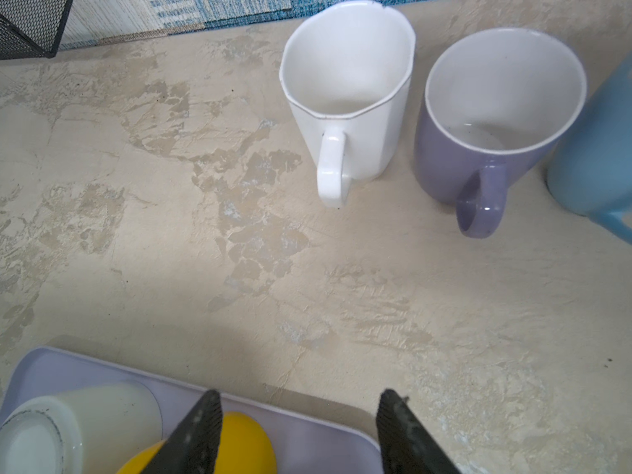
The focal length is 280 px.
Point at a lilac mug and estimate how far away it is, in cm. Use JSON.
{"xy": [507, 81], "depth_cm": 20.8}
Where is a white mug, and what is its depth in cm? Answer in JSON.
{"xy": [347, 56], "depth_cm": 21.3}
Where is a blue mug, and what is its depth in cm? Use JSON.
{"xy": [630, 160], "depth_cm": 15.7}
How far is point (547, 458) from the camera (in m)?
0.189
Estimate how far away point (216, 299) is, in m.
0.276
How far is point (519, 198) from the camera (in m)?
0.236
